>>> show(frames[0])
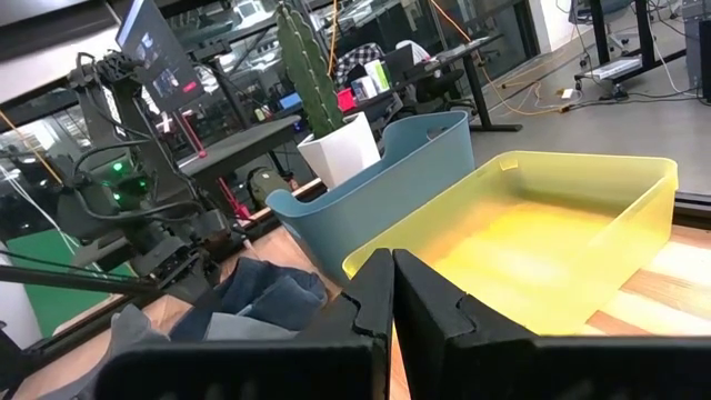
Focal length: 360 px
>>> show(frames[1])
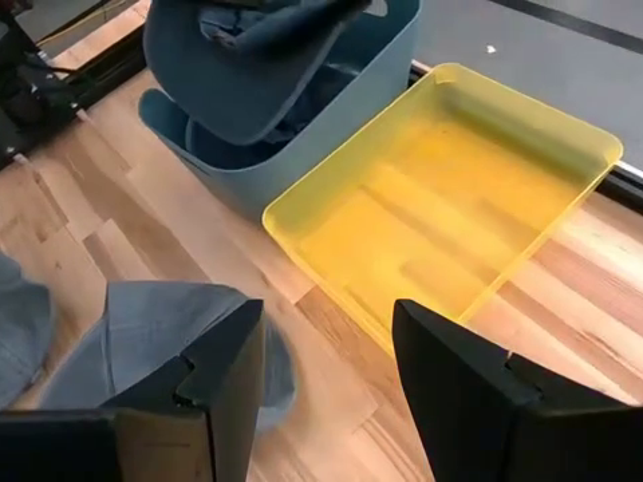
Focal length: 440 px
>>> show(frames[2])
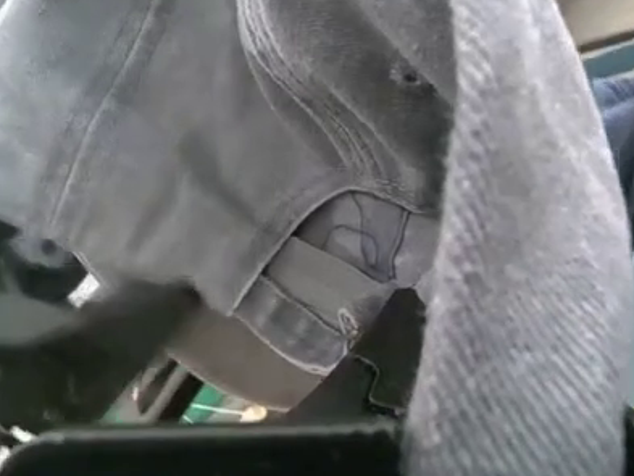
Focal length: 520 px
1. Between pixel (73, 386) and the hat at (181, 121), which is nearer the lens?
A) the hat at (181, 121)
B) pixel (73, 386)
A)
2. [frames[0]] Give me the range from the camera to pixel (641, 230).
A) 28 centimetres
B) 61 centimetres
A)
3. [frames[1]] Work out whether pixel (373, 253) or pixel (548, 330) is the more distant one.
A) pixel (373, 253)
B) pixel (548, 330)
A)
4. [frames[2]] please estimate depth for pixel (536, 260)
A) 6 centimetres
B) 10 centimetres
A)
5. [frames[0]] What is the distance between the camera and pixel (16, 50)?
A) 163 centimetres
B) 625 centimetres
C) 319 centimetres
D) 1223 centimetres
C)
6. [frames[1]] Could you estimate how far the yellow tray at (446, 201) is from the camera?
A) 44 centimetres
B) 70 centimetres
A)
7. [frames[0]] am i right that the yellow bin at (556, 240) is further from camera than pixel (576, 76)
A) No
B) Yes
A)
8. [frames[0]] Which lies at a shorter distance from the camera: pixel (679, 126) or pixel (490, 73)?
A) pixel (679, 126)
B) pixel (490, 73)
A)
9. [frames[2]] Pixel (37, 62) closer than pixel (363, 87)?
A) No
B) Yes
A)
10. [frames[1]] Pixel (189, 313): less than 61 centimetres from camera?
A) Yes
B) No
A)
